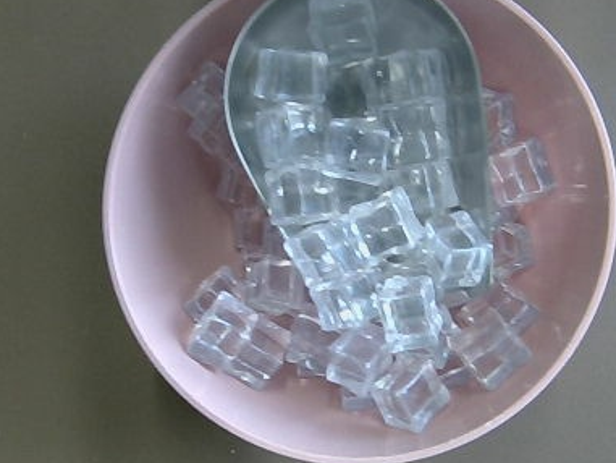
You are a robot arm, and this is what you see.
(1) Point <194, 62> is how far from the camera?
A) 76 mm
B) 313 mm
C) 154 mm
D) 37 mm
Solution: B)
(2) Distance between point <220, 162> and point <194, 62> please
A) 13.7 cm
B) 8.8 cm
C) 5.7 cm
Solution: C)
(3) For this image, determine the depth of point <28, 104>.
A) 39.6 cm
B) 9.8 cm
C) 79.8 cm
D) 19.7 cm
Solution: A)
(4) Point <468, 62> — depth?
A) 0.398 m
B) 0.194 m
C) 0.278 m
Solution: C)
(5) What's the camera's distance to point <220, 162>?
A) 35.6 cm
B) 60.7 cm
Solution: A)
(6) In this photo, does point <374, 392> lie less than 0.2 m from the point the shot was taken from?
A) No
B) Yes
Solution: A)
